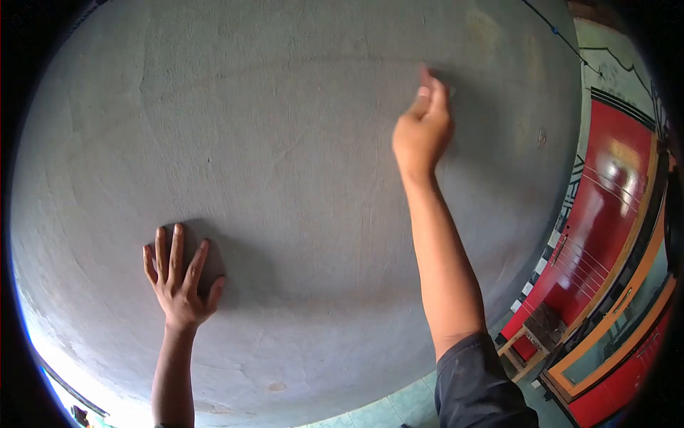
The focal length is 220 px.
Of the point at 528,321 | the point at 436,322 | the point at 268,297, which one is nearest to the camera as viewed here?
the point at 436,322

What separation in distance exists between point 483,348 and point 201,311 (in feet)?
1.312

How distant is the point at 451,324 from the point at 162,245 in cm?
40.3

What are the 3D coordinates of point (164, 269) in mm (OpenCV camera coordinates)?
(-249, 65, 218)

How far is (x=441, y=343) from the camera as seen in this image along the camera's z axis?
0.846 feet

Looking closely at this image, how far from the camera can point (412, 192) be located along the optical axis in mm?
266

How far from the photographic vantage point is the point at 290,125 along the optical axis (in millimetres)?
230

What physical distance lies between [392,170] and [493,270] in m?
0.719

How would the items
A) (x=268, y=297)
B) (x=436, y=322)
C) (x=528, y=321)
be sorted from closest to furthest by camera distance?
1. (x=436, y=322)
2. (x=268, y=297)
3. (x=528, y=321)

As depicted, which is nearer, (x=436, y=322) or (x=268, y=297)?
(x=436, y=322)

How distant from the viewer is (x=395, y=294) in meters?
0.475

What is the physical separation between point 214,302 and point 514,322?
5.859ft

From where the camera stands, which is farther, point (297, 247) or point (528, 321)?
point (528, 321)

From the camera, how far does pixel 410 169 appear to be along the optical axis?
0.256 metres

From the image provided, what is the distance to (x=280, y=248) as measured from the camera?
11.99 inches

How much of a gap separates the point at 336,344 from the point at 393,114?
51.2cm

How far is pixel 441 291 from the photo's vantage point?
10.26 inches

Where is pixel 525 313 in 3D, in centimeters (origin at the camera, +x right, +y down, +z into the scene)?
(128.8, 65.4, 107.8)

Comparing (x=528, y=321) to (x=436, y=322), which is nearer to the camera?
(x=436, y=322)

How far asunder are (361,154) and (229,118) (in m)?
0.174

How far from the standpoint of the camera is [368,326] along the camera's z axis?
1.657 ft

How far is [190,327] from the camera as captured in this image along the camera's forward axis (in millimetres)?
249

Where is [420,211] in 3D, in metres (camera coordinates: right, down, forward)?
(0.094, -0.014, 0.269)
